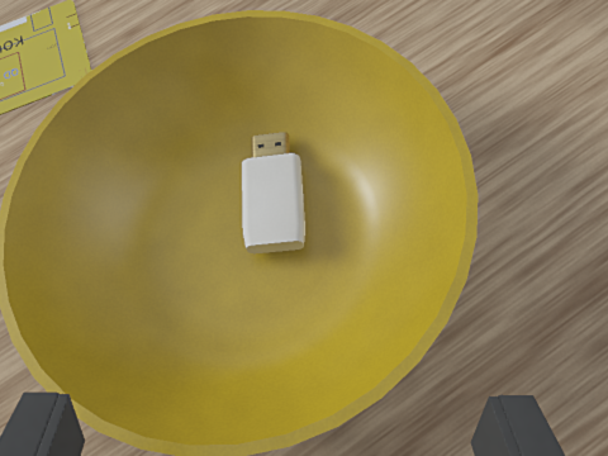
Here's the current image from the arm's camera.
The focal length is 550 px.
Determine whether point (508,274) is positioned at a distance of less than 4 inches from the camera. No
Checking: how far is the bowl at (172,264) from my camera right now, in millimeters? 196 millimeters
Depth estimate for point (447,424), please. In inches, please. 6.6 inches
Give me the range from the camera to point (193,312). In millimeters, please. 188 millimeters
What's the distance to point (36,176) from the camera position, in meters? 0.182 meters
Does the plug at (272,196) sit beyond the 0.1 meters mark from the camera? Yes
